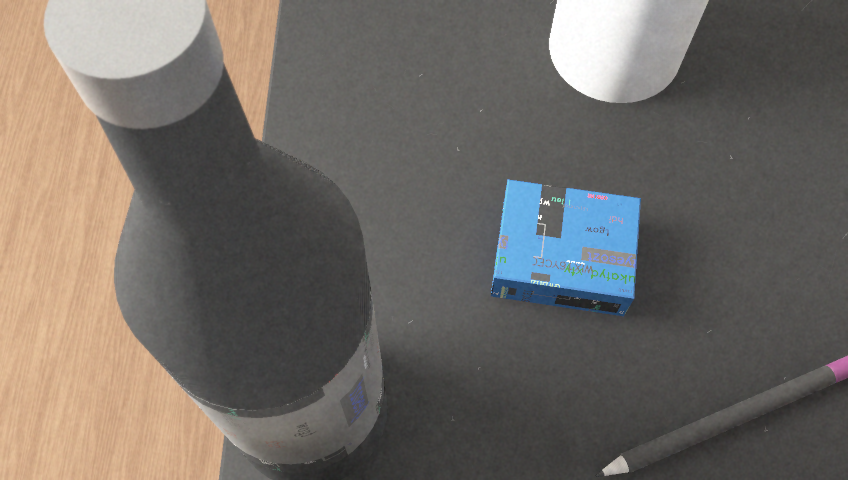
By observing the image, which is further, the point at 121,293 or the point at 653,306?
the point at 653,306

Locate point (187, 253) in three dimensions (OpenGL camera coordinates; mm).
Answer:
(-59, -3, -224)

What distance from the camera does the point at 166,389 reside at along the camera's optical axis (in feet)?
4.641

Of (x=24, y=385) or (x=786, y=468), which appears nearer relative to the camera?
(x=786, y=468)

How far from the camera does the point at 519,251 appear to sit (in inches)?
17.60

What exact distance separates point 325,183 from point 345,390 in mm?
84

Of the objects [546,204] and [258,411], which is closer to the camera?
[258,411]

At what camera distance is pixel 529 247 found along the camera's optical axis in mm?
448

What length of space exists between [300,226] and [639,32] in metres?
0.280

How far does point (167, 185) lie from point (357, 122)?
1.042 ft

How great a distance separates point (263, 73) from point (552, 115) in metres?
1.237

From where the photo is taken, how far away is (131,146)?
0.185m

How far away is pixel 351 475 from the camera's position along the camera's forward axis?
428 millimetres

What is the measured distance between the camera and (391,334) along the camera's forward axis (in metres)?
0.457

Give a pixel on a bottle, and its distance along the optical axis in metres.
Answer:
[229, 243], 0.223 metres

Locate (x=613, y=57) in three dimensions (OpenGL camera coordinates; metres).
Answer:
(0.102, 0.098, -0.480)

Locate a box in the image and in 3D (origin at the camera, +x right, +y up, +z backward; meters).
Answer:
(567,248), at (0.072, -0.004, -0.448)

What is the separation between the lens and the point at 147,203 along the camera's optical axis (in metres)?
0.212

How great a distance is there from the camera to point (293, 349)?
25.5 cm
